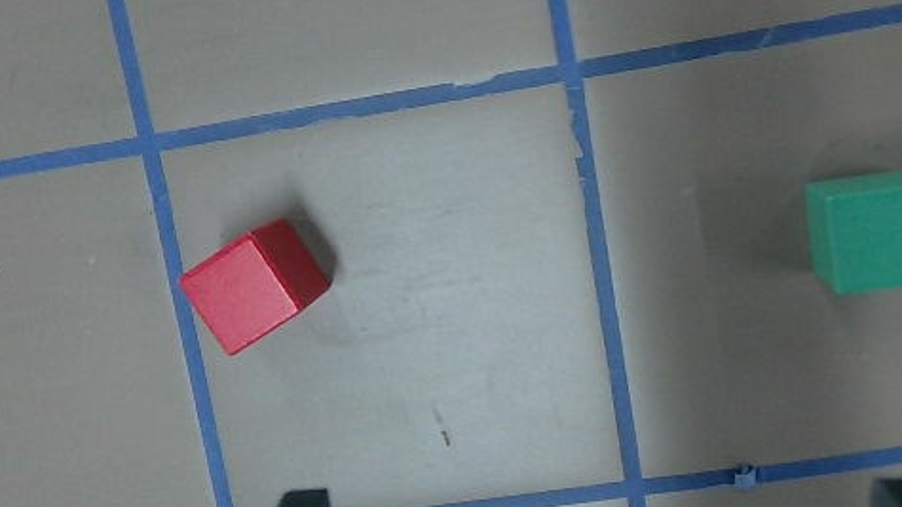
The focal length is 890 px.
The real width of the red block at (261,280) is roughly 6.2 centimeters.
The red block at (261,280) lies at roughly 44.7 centimeters from the camera.
